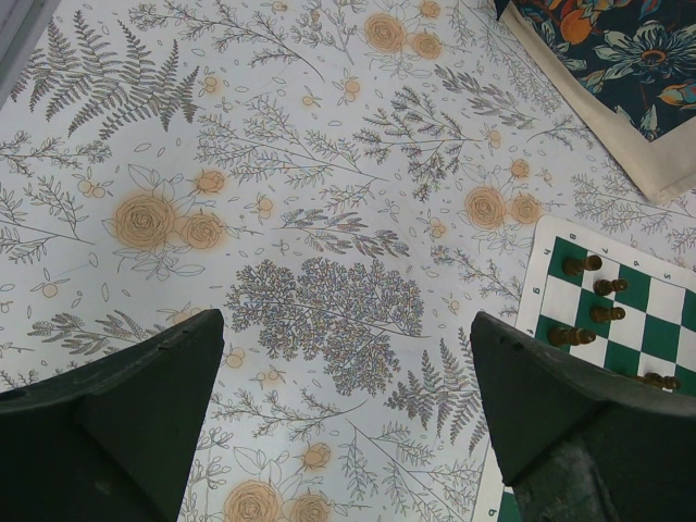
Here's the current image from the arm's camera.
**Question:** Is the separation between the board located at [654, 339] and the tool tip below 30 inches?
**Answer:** Yes

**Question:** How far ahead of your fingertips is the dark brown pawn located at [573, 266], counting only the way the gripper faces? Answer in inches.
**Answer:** 6.5

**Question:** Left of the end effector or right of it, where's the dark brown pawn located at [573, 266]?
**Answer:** right

